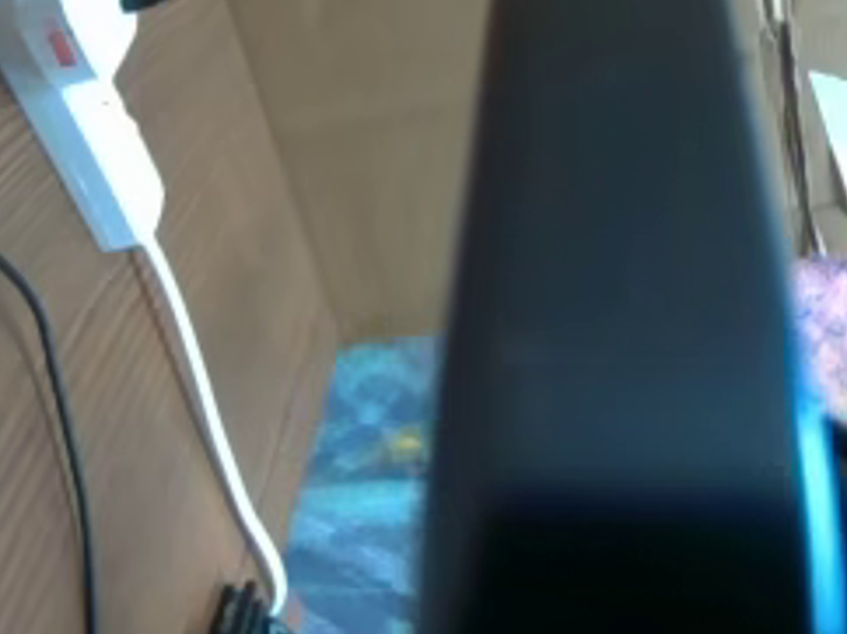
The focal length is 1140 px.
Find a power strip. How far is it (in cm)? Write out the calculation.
Position in the image: (40, 1)
Edges: (2, 73), (121, 6)
Apparent span = sqrt((121 - 2)**2 + (73 - 6)**2) = 137 px
Real span ~ 6.5 cm
Depth = focal length * real span / apparent span = 1140 * 6.5 / 137 = 54.1 cm
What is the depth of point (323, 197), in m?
1.021
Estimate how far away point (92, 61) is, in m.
0.528
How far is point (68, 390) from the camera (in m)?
0.543
